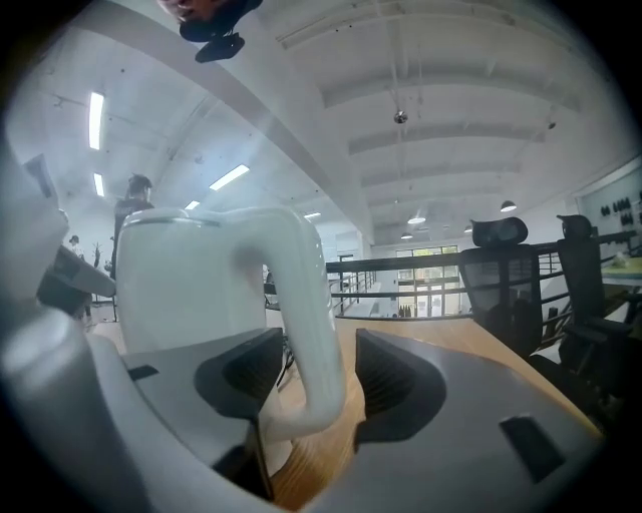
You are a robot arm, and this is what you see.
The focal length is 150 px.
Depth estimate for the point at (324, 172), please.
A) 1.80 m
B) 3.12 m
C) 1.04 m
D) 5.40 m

A

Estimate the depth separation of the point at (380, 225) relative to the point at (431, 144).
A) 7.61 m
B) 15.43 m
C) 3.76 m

C

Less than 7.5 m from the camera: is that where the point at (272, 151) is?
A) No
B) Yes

B

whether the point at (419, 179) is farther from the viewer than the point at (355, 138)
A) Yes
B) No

A

